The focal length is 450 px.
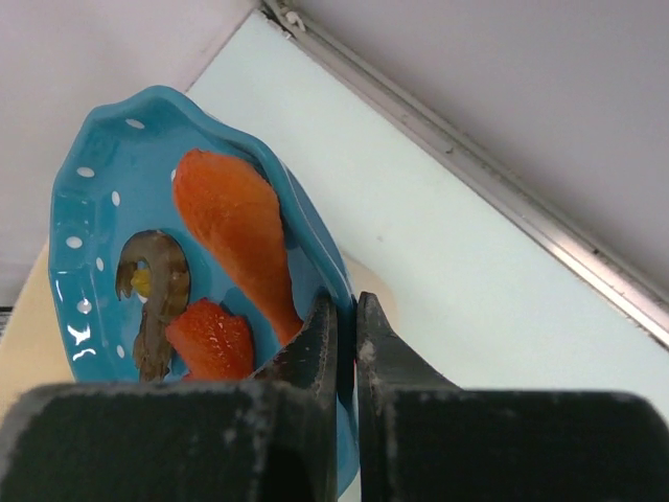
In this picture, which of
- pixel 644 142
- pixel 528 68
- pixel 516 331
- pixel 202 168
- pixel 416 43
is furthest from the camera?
pixel 516 331

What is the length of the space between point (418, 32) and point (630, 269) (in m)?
0.306

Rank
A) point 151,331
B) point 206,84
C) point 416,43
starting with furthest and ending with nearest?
point 206,84 > point 416,43 > point 151,331

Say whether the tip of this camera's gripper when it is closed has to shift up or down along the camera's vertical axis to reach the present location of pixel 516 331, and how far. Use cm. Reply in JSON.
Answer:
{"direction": "down", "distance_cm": 6.4}

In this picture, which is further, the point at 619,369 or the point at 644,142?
the point at 619,369

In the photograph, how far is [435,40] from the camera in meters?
0.377

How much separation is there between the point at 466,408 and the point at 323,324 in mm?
79

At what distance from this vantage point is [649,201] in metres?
0.329

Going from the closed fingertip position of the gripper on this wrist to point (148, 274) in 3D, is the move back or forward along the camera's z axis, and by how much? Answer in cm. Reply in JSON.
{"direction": "forward", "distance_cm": 5.5}

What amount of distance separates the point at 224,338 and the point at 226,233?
0.190 ft

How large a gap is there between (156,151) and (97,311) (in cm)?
10.3

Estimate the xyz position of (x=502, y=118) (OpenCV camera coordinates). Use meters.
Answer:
(0.152, -0.119, 0.400)

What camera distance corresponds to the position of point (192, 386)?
0.116 feet

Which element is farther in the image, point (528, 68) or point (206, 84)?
point (206, 84)

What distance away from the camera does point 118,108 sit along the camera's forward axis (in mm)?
183

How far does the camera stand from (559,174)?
40.0 cm

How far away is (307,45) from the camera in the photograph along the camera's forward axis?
0.563 metres

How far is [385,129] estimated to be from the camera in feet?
1.696

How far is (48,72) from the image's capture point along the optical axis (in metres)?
0.463

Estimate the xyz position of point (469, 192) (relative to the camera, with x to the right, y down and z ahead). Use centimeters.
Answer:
(14.7, -6.3, 48.1)

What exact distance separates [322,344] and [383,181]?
0.426m

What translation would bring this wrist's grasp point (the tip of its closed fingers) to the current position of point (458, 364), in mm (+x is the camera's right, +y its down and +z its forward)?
(124, 100, 313)

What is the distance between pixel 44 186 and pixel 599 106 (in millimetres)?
588

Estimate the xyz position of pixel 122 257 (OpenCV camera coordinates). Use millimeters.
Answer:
(-98, 3, 212)

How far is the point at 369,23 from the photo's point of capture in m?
0.441

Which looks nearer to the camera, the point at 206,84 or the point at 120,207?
the point at 120,207

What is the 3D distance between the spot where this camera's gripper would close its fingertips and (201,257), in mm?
74
